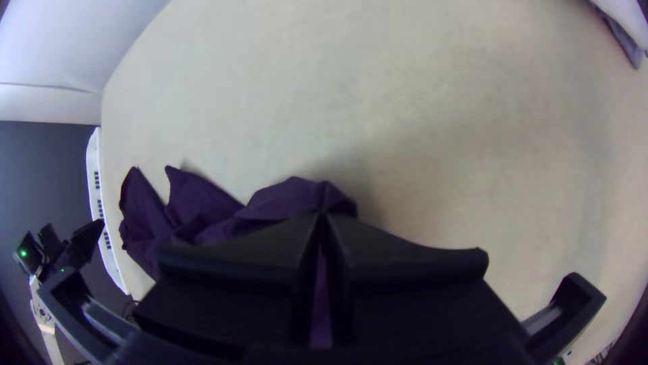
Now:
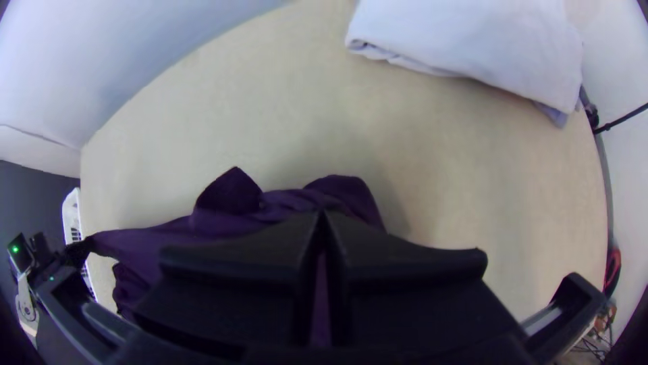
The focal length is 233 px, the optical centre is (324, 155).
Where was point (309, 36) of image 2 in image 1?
out of view
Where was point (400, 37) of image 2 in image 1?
out of view
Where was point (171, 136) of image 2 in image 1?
[187, 41]
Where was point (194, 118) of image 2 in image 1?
[214, 15]
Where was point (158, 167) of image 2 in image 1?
[171, 76]
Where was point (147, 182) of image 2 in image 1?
[158, 96]
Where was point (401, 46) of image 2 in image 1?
out of view
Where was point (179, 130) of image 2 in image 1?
[196, 31]
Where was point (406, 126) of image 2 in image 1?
[481, 8]
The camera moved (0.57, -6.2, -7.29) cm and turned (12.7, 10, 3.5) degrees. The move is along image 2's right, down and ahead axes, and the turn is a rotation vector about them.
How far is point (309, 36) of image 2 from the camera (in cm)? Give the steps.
Same point in image 1: out of view, so can't triangulate
Estimated depth ≈ 29.7 cm
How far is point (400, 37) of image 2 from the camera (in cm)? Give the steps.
Same point in image 1: out of view, so can't triangulate
Estimated depth ≈ 20.9 cm
